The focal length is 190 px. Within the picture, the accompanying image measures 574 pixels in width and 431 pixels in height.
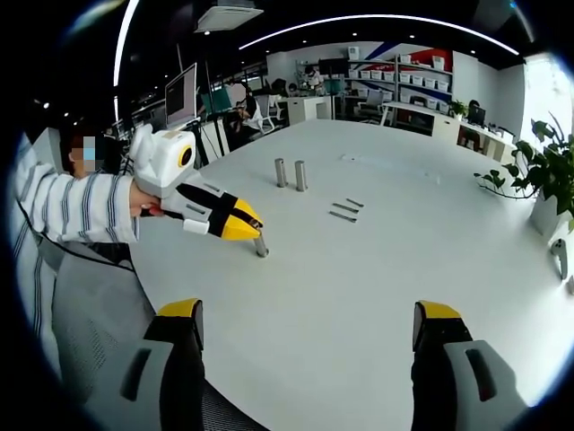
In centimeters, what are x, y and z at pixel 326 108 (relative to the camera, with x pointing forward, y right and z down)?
(348.8, 57.0, -234.7)

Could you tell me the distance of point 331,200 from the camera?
376mm

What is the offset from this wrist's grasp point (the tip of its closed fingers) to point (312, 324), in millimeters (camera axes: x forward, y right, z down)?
(68, 12, 57)

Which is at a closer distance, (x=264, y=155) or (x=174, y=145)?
(x=174, y=145)

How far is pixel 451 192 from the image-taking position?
36.4cm

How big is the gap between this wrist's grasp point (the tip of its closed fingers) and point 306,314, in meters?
0.092

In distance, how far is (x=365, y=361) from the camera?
14.9cm

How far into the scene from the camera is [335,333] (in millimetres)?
181

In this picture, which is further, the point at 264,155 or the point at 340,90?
the point at 340,90

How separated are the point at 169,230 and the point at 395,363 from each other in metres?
0.470

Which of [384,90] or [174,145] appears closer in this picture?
[174,145]

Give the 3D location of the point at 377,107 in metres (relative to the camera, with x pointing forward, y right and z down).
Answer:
(3.870, 1.956, -2.814)

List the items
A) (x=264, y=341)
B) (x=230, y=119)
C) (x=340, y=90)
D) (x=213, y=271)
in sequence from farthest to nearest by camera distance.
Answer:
(x=340, y=90) > (x=230, y=119) > (x=213, y=271) > (x=264, y=341)

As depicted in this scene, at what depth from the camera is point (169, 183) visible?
6.82 inches

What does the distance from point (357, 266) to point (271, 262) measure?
0.403ft

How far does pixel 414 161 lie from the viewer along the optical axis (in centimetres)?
51.0

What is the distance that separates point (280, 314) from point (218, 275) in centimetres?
11.5

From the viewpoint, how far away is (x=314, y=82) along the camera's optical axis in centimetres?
353.8

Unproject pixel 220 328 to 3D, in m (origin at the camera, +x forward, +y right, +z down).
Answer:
(0.193, -0.097, 0.134)

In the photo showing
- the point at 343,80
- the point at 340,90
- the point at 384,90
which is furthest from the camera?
the point at 343,80

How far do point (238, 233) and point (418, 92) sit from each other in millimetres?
5372

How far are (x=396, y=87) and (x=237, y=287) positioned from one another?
5478 mm

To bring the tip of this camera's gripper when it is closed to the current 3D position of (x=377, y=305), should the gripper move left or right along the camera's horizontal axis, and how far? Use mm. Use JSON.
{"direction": "right", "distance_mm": 90}

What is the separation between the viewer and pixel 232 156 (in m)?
0.671

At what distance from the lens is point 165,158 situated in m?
0.155

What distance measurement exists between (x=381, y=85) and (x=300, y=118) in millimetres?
2782

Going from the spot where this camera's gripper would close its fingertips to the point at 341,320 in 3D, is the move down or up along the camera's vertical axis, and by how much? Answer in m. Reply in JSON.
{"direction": "down", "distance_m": 0.053}
